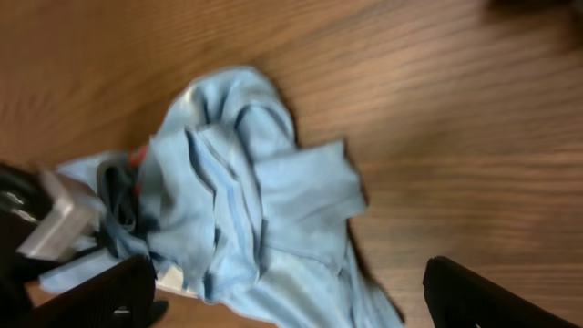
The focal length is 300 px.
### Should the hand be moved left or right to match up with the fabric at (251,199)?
left

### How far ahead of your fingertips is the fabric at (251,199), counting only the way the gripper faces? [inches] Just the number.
5.1

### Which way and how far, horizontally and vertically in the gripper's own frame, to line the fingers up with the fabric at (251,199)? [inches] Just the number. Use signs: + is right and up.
[-1.2, -2.1]

